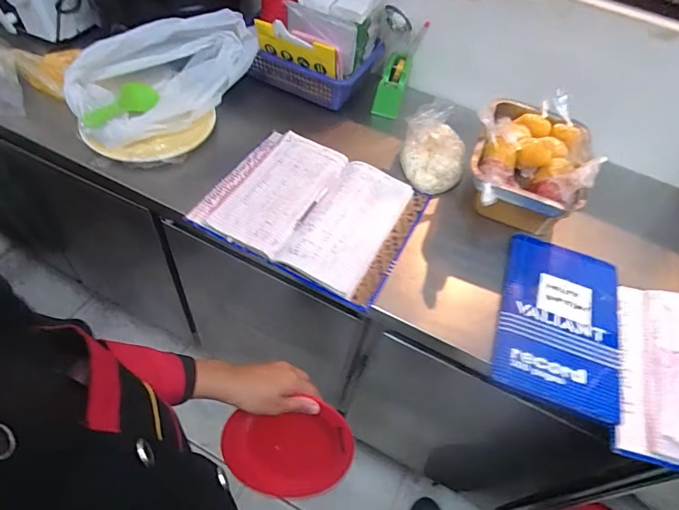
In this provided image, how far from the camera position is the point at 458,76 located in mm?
1001

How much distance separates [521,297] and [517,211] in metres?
0.18

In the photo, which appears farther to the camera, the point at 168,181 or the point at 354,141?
the point at 354,141

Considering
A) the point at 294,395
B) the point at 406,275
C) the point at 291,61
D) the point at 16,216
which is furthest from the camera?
the point at 16,216

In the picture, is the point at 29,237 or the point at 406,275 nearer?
the point at 406,275

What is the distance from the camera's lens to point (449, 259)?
748 millimetres

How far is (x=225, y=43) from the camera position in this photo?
0.86m

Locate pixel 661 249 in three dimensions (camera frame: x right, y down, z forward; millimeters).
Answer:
(614, -11, 834)

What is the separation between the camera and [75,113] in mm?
762

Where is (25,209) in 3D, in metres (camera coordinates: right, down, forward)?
(-0.873, -0.127, 1.201)

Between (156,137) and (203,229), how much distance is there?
0.690 ft

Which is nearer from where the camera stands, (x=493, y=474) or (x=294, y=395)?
(x=294, y=395)

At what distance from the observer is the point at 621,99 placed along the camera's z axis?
0.88m

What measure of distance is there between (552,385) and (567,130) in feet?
1.54

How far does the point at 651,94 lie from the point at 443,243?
20.24 inches

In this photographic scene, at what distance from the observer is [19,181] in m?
1.16

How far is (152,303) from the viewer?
136.8 cm

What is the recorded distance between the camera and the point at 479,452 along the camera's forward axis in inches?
41.49

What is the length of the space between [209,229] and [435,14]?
0.66 m

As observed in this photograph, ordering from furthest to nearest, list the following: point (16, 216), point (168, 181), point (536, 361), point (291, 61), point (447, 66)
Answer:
1. point (16, 216)
2. point (447, 66)
3. point (291, 61)
4. point (168, 181)
5. point (536, 361)

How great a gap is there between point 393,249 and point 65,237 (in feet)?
3.39

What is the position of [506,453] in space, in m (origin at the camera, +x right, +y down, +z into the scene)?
(0.373, 0.444, 0.974)

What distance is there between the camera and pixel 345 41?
2.871 feet
